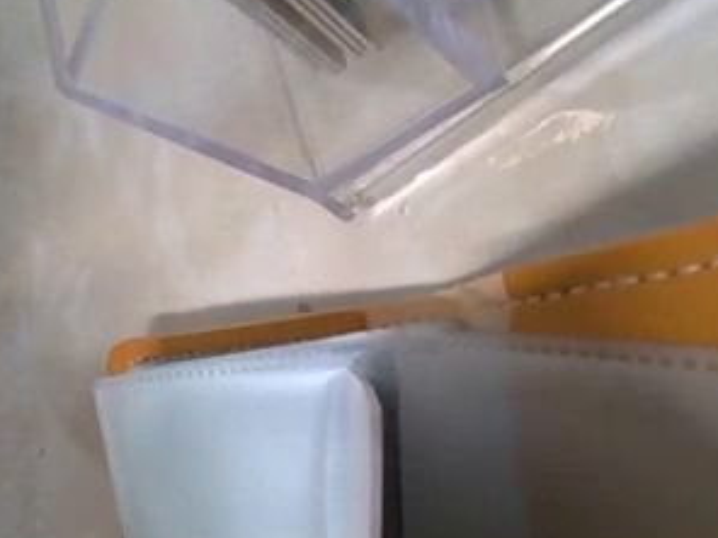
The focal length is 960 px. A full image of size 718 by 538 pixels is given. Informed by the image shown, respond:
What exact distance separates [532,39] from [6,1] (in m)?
0.148

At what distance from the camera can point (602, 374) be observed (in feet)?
0.268

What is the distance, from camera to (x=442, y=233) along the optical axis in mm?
114

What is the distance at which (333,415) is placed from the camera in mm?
111

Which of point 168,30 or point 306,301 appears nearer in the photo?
point 306,301

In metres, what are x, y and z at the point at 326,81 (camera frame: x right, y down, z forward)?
(-0.004, -0.025, 0.130)

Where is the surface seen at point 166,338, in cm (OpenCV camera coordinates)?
(-3.2, 1.1, 15.7)

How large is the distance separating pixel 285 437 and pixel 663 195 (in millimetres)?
53

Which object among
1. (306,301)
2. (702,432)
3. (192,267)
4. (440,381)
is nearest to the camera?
(702,432)

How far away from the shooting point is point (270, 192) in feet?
0.459

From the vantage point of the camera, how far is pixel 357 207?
125 mm

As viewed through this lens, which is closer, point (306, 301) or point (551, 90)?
point (551, 90)

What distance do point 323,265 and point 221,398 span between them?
0.023 metres

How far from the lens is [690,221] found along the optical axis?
0.090 meters

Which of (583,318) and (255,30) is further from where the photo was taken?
(255,30)

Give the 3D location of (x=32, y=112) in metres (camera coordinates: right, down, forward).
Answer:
(-0.068, -0.032, 0.203)

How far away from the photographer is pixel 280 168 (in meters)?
0.138

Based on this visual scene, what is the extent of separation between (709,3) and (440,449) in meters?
0.051

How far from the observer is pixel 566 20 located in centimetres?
10.1

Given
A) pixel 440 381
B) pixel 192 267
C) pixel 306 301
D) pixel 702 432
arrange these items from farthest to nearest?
pixel 192 267
pixel 306 301
pixel 440 381
pixel 702 432

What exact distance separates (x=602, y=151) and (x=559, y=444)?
30mm

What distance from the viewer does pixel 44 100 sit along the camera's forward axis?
0.651 ft

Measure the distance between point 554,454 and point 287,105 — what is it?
7.0cm
